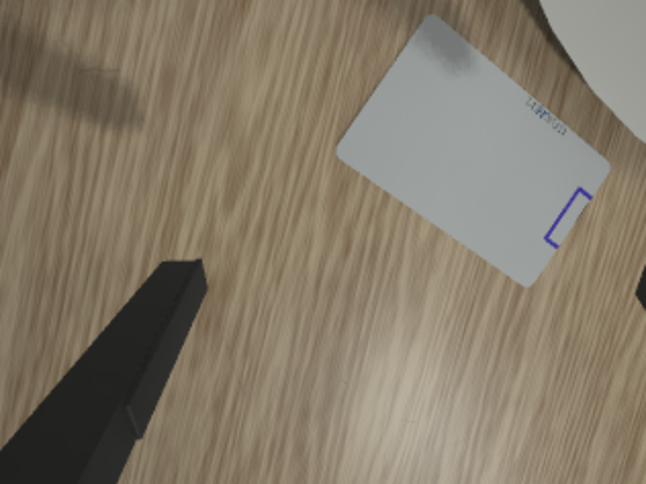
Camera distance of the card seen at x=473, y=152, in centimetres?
16.1 centimetres.

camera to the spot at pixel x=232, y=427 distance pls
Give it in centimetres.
17.4 centimetres.

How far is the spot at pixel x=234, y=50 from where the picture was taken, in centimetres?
14.6 centimetres.

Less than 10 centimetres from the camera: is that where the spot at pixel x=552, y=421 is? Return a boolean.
False

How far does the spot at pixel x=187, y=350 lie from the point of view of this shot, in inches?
6.5 inches.

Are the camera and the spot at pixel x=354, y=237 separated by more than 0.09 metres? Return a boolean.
True

